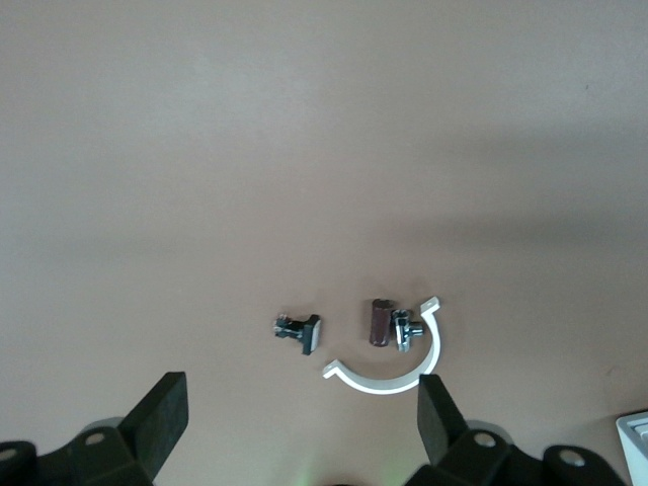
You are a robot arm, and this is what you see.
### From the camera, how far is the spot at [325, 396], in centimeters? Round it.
61 cm.

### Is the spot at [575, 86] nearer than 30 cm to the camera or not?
No.

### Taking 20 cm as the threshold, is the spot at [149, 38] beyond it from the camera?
Yes.

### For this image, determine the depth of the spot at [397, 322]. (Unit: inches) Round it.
21 in.

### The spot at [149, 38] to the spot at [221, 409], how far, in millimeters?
552 mm.

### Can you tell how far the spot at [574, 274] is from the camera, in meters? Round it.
0.51 m.

